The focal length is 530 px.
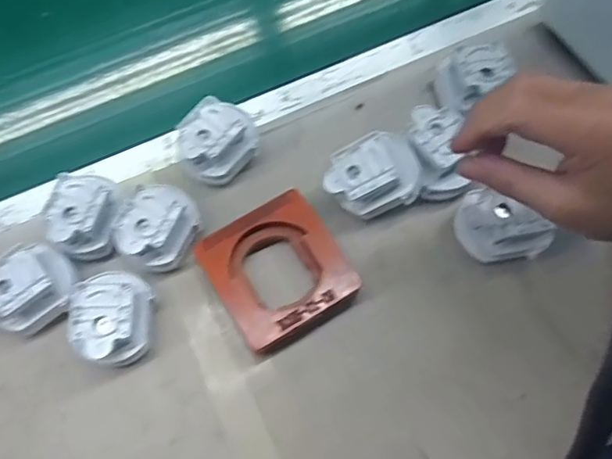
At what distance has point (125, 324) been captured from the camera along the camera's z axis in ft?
1.22

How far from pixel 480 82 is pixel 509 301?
0.592 ft

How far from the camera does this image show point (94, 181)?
1.354ft

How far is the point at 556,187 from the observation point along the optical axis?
12.20 inches

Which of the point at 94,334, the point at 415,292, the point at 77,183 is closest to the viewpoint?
the point at 94,334

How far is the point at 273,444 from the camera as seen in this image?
389 mm

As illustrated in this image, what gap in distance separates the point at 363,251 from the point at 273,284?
88mm

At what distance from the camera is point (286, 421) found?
0.40 metres

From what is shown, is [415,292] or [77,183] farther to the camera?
[415,292]

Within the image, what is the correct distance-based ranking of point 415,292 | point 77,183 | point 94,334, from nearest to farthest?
point 94,334 → point 77,183 → point 415,292

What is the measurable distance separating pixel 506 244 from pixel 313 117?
0.20m

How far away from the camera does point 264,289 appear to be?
0.43 m

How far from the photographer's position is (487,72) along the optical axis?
1.523 feet

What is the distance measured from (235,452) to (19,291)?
200 mm

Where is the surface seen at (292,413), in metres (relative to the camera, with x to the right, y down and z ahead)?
(-0.012, 0.140, 0.400)

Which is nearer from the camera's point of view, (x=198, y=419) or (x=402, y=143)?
(x=198, y=419)

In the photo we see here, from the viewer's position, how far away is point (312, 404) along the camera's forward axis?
0.40 metres

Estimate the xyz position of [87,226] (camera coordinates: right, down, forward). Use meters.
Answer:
(-0.171, -0.002, 0.395)

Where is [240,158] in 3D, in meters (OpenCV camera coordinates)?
(-0.058, -0.060, 0.448)

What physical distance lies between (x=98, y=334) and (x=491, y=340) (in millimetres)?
305

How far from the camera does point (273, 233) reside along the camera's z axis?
0.43 m
